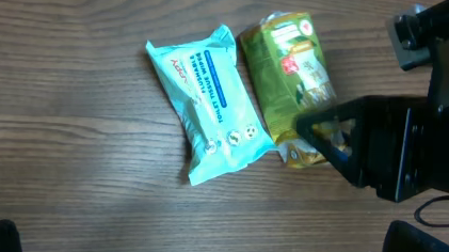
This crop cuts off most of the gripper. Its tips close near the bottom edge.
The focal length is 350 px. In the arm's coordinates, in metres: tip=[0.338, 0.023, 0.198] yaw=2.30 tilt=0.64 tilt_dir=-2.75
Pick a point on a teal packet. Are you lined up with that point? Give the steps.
Teal packet: at (230, 141)
Where the gripper would land if lowered straight down: (134, 191)
Offset right in the picture ≈ 0.075 m
Offset up in the picture ≈ 0.042 m
Picture right, in the arm's axes = (cos(yaw), sin(yaw)) = (cos(2.30), sin(2.30)) = (-0.666, 0.746)
Picture up, in the arm's axes = (-sin(yaw), cos(yaw)) = (-0.746, -0.666)
Move = offset right × picture right + offset up × picture up = 0.075 × (-0.666, 0.746) + 0.042 × (-0.746, -0.666) = (-0.081, 0.028) m
New position = tip + move = (0.338, 0.023) + (-0.081, 0.028) = (0.257, 0.051) m
Distance to move = √((-0.081)² + 0.028²) = 0.086 m
Lined up (within 0.02 m)? 0.086 ≥ 0.02, so no
